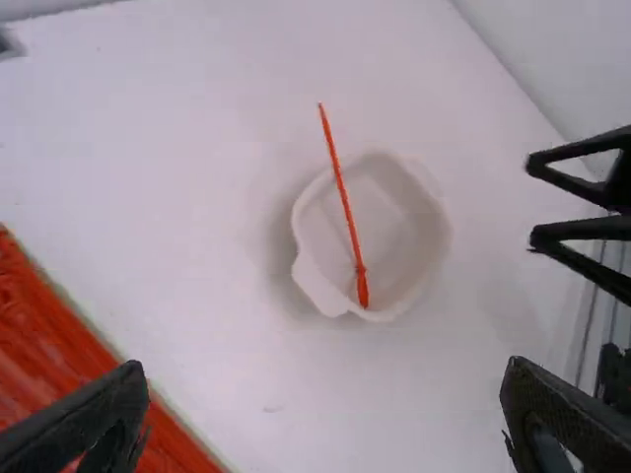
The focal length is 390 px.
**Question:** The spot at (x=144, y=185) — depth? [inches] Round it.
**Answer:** About 13 in

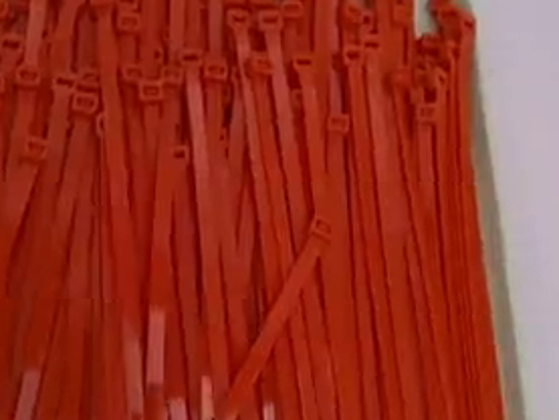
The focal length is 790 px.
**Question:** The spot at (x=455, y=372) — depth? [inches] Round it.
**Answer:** About 11 in

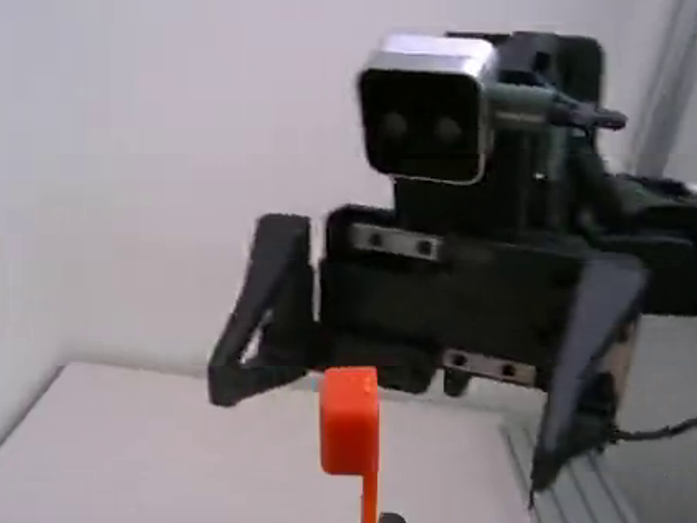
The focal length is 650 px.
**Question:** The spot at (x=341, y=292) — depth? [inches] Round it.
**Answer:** About 10 in

